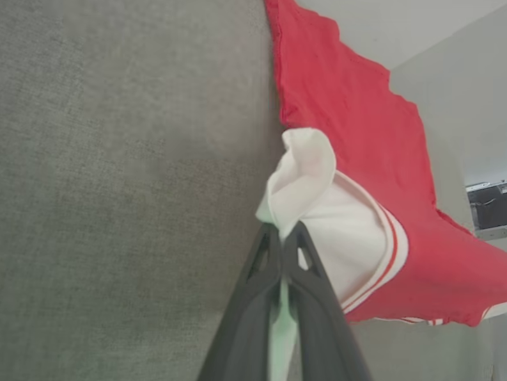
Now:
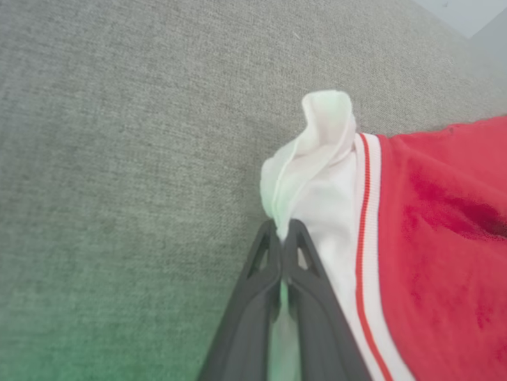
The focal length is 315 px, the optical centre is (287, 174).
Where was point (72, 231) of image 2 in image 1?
[112, 199]
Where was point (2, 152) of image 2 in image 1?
[70, 148]
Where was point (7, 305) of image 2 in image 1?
[78, 237]
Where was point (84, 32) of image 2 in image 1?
[113, 65]
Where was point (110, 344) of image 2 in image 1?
[132, 262]
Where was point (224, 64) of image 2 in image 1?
[200, 96]
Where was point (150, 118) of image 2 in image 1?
[154, 131]
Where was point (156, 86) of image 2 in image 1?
[158, 109]
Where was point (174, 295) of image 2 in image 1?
[166, 239]
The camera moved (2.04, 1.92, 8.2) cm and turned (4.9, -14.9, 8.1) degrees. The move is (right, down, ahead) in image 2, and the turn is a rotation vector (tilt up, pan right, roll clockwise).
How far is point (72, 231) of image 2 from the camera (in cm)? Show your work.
Match in image 1: (112, 199)
Lens distortion: small
Without the rotation = (112, 199) rotated by (-4.9, 14.9, -8.1) degrees = (212, 240)
Parallax in x = 212 - 72 = 140 px
Pixels from centre = 212 - 287 = -75 px
Depth = (focal length * move right - pixels from centre * move ahead) / parallax = (315 * 2.04 - (-75) * 8.2) / 140 = (642.6 - (-615)) / 140 = 1257.6 / 140 = 9.0 cm
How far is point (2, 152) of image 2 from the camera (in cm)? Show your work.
Match in image 1: (70, 148)
Lens distortion: too large to triangulate
Depth by eye: about 8.8 cm
